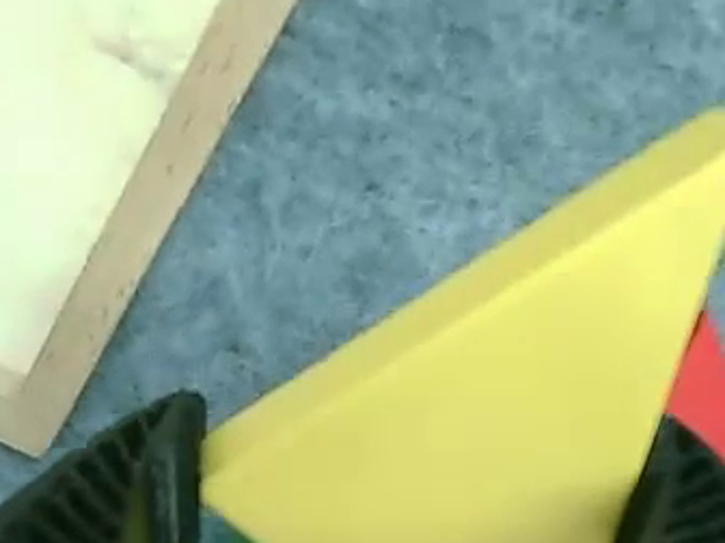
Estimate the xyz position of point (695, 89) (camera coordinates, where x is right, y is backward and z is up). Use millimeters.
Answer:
(53, -159, 29)

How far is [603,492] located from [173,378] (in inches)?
3.48

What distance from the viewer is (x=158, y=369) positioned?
0.17m

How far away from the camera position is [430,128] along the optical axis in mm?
159

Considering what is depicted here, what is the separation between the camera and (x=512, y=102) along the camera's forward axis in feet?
0.52

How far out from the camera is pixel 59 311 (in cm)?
16.7

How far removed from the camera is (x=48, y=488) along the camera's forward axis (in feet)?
0.32

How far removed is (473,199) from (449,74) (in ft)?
0.07

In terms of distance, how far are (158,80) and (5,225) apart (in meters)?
0.04

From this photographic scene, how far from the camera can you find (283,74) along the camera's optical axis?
154 millimetres

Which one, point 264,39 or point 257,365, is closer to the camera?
point 264,39

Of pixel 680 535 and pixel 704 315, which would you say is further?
pixel 704 315

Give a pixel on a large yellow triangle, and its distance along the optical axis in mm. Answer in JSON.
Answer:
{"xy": [475, 414], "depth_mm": 104}

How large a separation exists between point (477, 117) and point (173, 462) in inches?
3.14

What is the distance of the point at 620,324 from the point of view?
99 mm

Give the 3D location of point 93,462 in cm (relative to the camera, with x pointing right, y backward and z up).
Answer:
(-2.9, -10.4, -2.1)

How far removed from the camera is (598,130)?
0.525ft

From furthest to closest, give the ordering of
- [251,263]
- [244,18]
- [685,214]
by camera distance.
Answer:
[251,263], [244,18], [685,214]
